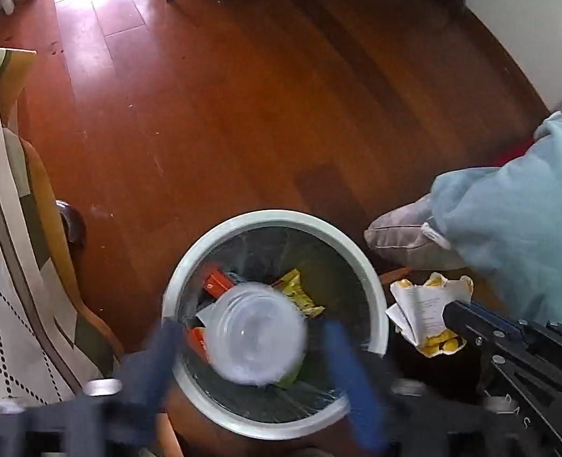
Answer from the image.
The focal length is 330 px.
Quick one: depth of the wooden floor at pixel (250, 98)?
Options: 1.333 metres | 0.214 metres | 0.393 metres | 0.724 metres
0.724 metres
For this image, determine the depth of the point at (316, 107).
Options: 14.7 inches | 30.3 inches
30.3 inches
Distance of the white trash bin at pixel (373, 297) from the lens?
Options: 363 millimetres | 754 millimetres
363 millimetres
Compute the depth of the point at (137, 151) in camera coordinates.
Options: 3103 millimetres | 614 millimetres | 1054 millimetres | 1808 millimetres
614 millimetres
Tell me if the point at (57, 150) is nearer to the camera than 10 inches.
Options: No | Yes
No
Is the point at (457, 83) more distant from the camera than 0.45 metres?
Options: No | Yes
Yes
